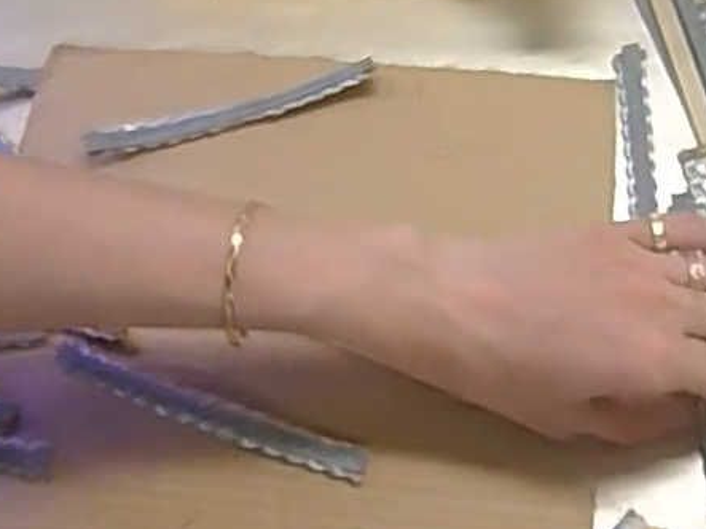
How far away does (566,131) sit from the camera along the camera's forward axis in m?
0.446

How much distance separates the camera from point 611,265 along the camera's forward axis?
1.136ft

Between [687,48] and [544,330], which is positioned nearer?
[544,330]

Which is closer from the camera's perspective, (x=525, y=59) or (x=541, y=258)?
(x=541, y=258)

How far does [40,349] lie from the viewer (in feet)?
1.369

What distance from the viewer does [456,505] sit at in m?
0.374

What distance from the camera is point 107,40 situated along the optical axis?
487 millimetres

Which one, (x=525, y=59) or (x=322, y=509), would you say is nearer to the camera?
(x=322, y=509)

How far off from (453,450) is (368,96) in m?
0.170

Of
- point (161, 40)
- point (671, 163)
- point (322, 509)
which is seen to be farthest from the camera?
point (161, 40)

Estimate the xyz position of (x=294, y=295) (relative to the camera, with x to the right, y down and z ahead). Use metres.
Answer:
(-0.020, 0.010, 0.335)

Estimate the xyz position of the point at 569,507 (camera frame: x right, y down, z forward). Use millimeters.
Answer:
(81, 91, 372)

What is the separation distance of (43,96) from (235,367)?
0.553 ft

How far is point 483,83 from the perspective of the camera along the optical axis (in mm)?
461

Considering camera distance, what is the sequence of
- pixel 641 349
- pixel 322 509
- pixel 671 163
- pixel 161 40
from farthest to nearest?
pixel 161 40 → pixel 671 163 → pixel 322 509 → pixel 641 349

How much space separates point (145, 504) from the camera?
0.385m

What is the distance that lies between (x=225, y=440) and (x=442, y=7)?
9.19 inches

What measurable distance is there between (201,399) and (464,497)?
0.109 m

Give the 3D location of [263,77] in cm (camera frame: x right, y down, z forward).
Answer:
(-4.2, -8.8, 47.0)

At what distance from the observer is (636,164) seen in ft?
1.435

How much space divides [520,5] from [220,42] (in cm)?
14.7

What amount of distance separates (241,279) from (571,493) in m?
0.150

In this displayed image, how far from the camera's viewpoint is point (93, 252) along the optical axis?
0.322 m
